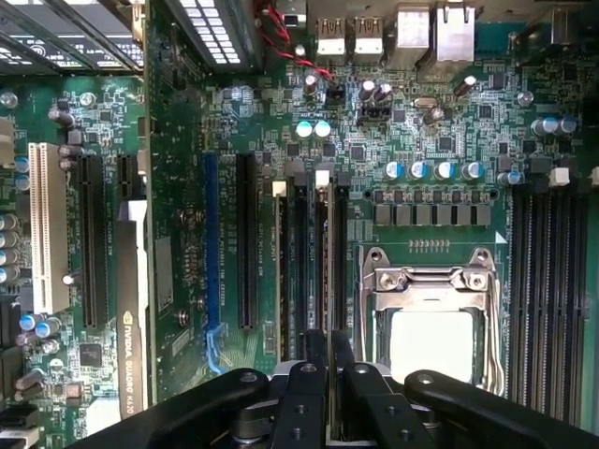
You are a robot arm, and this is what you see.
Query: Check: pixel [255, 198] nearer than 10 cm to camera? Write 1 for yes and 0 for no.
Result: 0
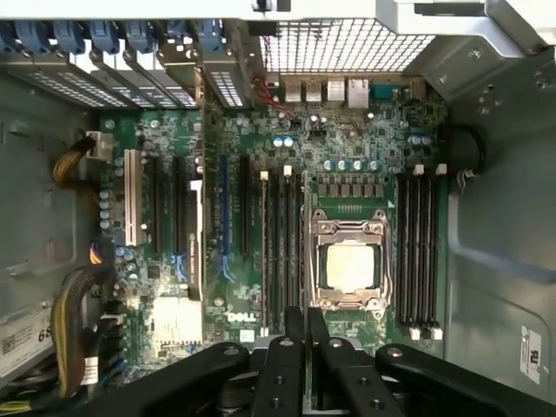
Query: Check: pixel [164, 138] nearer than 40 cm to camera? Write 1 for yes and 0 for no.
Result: 1
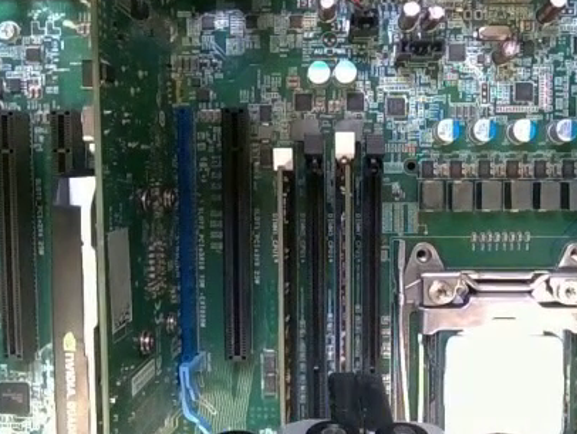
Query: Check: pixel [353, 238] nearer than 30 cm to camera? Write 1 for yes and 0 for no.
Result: 1
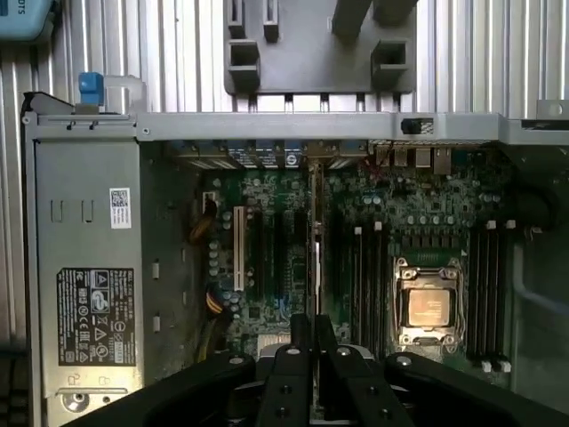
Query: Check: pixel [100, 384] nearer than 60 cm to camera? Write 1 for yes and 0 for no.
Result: 1
